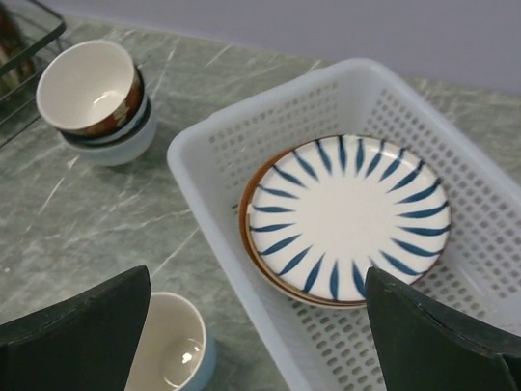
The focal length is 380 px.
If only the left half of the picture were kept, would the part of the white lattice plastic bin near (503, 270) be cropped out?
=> yes
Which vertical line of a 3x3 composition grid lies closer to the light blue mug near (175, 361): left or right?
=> left
